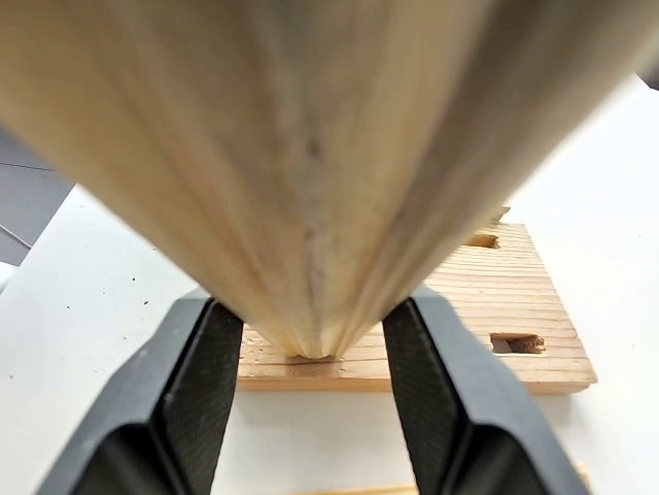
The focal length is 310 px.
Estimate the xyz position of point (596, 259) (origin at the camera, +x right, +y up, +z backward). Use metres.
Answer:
(0.235, 0.006, -0.270)

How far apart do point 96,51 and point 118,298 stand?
20.7cm

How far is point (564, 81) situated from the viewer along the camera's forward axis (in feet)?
0.131

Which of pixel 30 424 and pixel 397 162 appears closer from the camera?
pixel 397 162

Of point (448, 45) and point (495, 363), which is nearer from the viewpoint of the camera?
point (448, 45)

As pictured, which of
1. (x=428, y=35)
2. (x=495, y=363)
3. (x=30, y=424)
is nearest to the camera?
(x=428, y=35)

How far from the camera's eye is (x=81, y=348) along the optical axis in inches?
7.35

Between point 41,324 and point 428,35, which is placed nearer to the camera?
point 428,35

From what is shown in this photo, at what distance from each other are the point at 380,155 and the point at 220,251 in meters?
0.032

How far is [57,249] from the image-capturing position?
220 millimetres

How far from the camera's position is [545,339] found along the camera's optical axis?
0.548ft

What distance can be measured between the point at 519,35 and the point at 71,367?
0.238 meters

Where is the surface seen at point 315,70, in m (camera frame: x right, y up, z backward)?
(-0.001, 0.023, -0.037)

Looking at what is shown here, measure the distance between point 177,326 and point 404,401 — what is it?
0.181 feet

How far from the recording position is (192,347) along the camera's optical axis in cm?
6.5

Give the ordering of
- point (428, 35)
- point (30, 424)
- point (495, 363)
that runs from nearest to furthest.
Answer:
point (428, 35) < point (495, 363) < point (30, 424)

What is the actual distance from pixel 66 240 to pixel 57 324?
6.5cm

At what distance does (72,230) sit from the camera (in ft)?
0.751

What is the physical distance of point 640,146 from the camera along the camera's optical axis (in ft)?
1.227

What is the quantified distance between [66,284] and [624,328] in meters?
0.400

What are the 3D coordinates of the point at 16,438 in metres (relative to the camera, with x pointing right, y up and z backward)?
(-0.161, -0.090, -0.158)

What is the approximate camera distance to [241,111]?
39 millimetres

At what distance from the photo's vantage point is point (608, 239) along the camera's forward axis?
0.284 meters
